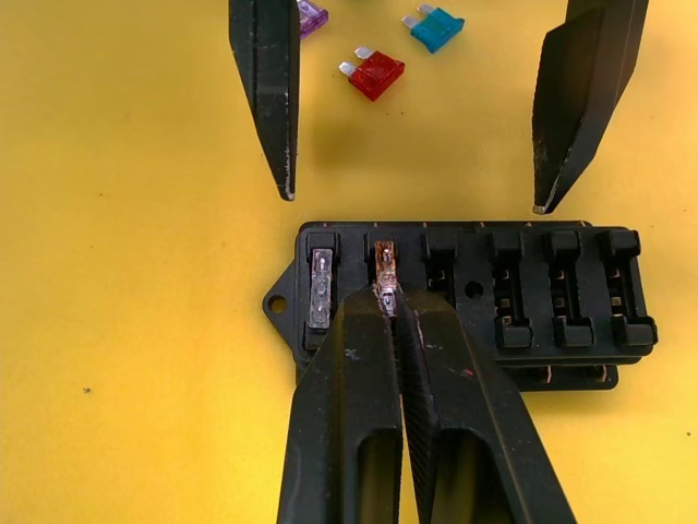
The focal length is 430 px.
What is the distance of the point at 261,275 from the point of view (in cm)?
12.9

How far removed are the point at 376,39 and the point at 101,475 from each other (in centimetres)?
16.5

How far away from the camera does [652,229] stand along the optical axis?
0.465ft

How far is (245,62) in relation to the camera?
0.098 m

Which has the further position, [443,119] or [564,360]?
[443,119]

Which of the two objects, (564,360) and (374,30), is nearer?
(564,360)

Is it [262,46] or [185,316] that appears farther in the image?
[185,316]

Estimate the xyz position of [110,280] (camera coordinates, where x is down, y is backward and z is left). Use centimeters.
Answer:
(0.6, -12.6, 7.1)

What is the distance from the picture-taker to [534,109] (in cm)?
12.4

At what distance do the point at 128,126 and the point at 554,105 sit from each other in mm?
131

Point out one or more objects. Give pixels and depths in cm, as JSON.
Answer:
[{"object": "grey fuse", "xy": [322, 289], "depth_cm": 11.4}, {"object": "amber fuse", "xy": [384, 263], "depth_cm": 11.5}, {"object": "black slotted fuse box", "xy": [468, 300], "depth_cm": 11.4}]

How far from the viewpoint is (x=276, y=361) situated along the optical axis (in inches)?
4.80

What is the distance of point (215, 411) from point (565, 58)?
0.436 ft

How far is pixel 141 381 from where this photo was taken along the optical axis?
0.389 ft

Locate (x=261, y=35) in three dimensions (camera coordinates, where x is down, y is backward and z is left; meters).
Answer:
(-0.050, -0.096, 0.020)

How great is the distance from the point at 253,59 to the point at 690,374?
15.3 cm

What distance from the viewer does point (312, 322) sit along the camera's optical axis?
0.112 meters

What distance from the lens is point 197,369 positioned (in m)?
0.121
